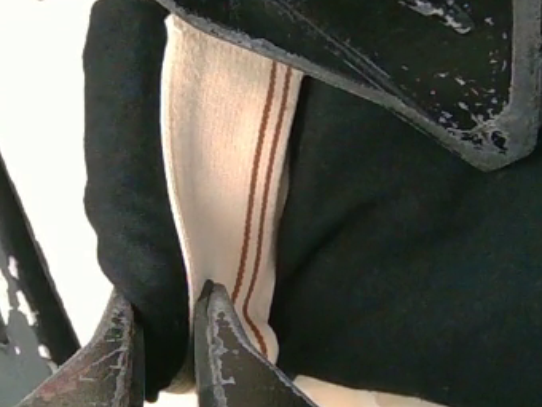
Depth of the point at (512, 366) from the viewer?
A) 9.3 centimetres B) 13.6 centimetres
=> B
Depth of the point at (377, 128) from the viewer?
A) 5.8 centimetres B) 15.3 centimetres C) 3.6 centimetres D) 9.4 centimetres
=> B
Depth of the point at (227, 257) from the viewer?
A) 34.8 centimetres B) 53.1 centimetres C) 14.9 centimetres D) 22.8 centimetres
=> C
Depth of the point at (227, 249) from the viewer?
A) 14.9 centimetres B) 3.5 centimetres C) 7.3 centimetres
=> A
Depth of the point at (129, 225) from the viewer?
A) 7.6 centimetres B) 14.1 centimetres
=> B
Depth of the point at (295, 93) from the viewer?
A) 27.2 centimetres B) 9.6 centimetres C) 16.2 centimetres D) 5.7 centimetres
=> C
